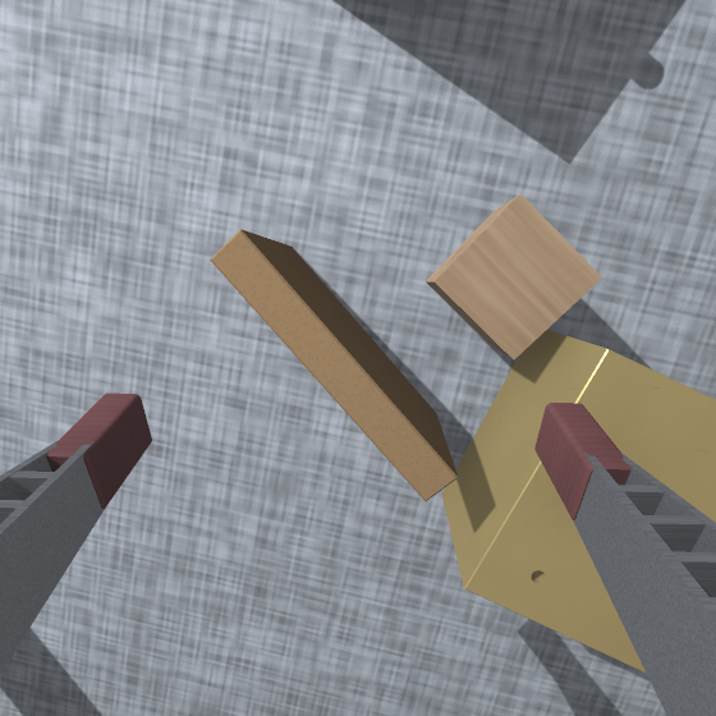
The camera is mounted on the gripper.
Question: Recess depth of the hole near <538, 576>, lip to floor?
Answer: Roughly 0.005 m.

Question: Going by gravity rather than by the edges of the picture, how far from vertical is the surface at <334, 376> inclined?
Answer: Roughly 90°.

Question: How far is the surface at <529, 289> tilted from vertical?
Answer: Roughly 90°.

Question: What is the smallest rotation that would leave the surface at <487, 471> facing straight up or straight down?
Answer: Roughly 90°.

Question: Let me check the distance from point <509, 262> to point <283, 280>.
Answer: Roughly 0.094 m.

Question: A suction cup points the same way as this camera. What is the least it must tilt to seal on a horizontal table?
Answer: Roughly 11°.

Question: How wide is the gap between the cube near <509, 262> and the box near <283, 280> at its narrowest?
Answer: Roughly 0.042 m.

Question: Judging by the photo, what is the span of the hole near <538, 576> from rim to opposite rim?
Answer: Roughly 0.006 m.

